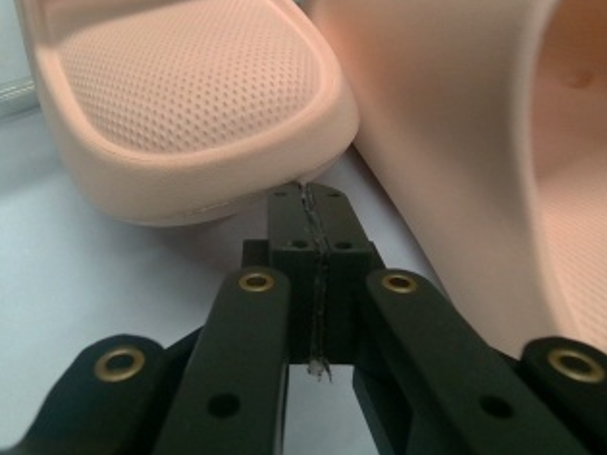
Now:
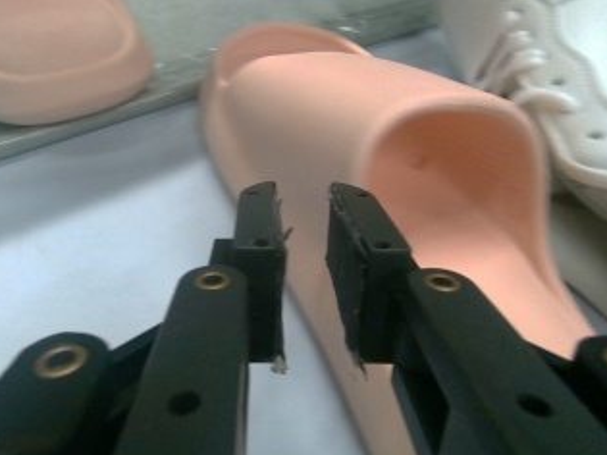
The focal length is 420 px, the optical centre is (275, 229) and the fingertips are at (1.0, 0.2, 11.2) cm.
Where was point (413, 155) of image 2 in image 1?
[570, 72]
